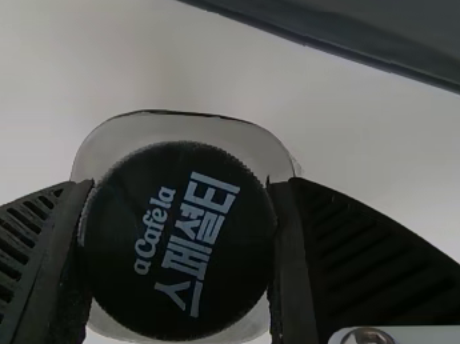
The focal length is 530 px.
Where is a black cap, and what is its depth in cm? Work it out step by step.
Location: (180, 222)
Endpoints: (178, 142), (178, 340)
Size in pixels = 340 - 142 = 198 px
Physical size: about 3.7 cm
Distance from the camera = focal length * physical size / size in pixels = 530 * 3.7 / 198 = 9.9 cm
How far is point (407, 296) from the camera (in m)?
0.079
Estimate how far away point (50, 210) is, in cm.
10.7
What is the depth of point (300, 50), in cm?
33.8
